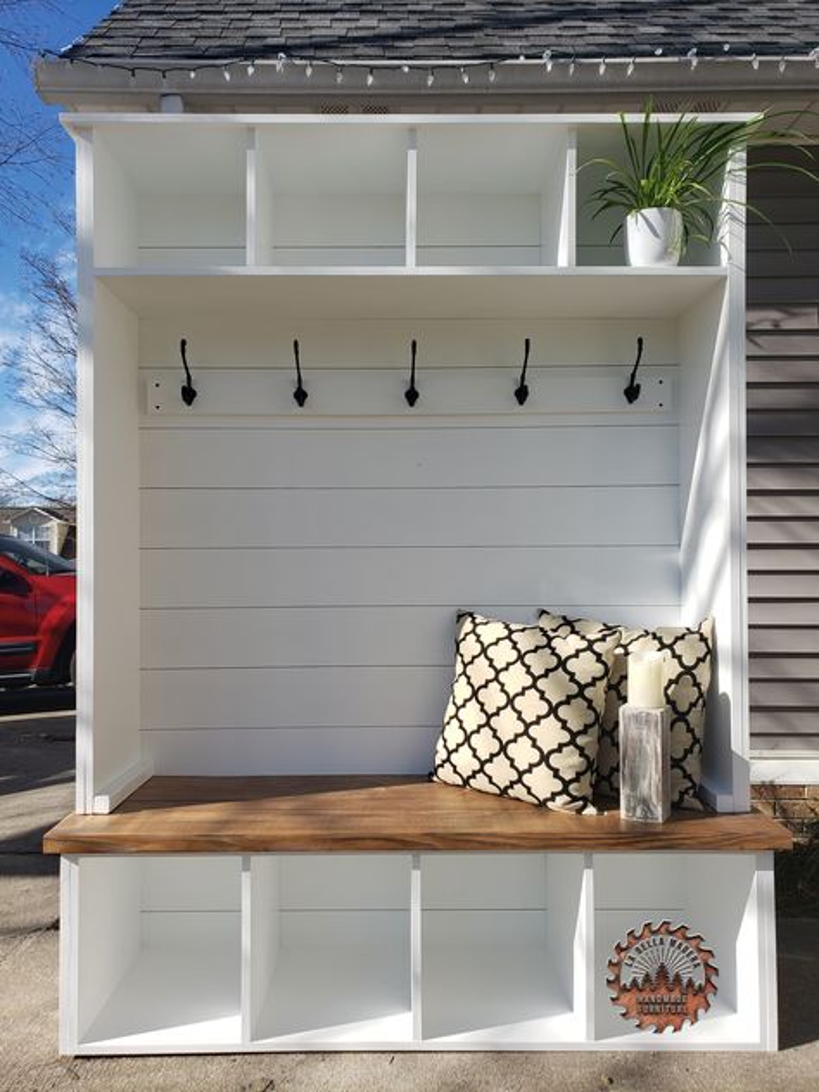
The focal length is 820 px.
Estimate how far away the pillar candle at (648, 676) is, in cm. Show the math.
Edges: (646, 650), (646, 709)
Physical size ≈ 13.9 cm
Size in pixels = 709 − 650 = 59 px
Distance = focal length × physical size / size in pixels = 820 × 13.9 / 59 = 193.2 cm
